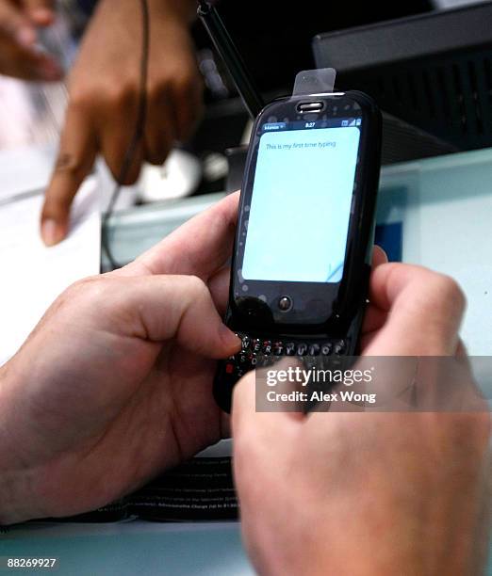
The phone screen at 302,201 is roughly 39mm across.
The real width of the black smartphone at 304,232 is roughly 52mm.
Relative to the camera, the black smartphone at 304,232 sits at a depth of 403mm.
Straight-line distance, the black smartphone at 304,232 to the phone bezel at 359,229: 24mm.
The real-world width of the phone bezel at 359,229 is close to 52mm.
